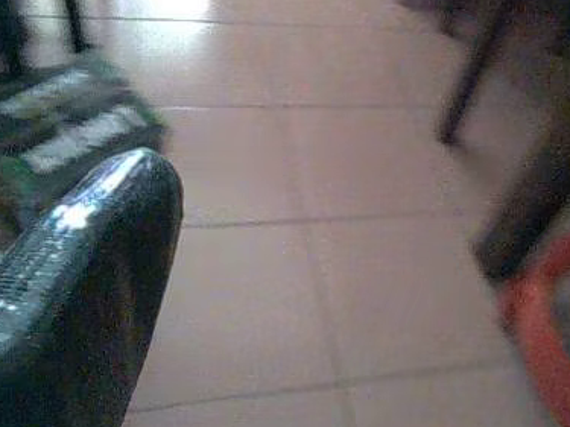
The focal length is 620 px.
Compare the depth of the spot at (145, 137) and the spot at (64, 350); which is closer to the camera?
The spot at (64, 350).
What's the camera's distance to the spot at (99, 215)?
7.7 centimeters.
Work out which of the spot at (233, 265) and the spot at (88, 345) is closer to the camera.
The spot at (88, 345).
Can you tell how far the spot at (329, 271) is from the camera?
94.4 centimeters.
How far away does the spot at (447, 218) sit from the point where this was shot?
103.2 centimeters.
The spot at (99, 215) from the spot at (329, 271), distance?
87.7 centimeters.
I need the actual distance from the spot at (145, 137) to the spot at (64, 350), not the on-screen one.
85.8 centimeters.
